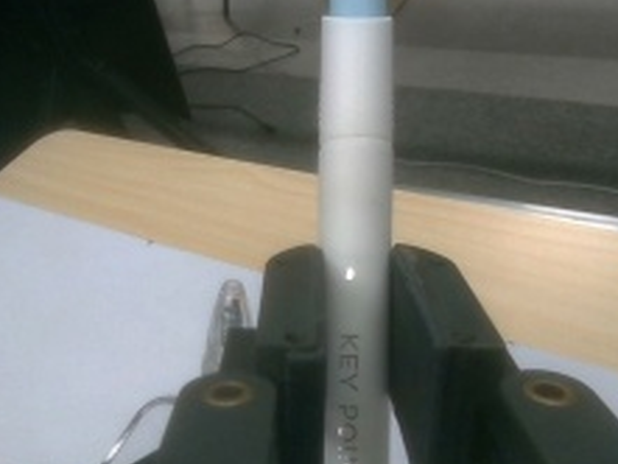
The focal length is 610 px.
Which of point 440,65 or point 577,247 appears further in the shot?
point 440,65

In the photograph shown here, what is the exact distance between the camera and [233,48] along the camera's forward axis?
1.995 m

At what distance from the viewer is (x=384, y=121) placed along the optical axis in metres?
0.088

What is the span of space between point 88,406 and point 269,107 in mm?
1512

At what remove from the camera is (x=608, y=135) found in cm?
138.2

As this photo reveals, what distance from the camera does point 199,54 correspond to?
2.020 m

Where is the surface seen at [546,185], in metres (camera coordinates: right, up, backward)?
(0.516, 0.100, -1.331)

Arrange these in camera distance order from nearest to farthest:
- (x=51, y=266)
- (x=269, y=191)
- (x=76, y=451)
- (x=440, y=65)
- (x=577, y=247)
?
1. (x=76, y=451)
2. (x=577, y=247)
3. (x=51, y=266)
4. (x=269, y=191)
5. (x=440, y=65)

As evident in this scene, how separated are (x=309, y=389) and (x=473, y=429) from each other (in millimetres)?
20

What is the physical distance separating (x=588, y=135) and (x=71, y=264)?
132.7 cm

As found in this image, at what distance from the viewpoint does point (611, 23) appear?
171.3 centimetres

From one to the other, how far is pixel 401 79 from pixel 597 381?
154.1 cm

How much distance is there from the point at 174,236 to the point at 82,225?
5.5 centimetres

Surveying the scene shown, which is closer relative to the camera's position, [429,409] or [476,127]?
[429,409]

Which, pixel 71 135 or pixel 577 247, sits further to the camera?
pixel 71 135

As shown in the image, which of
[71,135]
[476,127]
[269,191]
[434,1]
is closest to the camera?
[269,191]

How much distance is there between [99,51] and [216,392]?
1418mm

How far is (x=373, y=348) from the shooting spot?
0.283 feet

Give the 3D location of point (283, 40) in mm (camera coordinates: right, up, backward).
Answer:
(-81, 613, -1972)

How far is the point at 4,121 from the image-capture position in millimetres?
1257

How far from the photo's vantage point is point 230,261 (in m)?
0.347

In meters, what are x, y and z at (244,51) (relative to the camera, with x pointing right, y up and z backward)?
(-0.207, 0.578, -1.971)

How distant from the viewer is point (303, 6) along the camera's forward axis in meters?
2.121
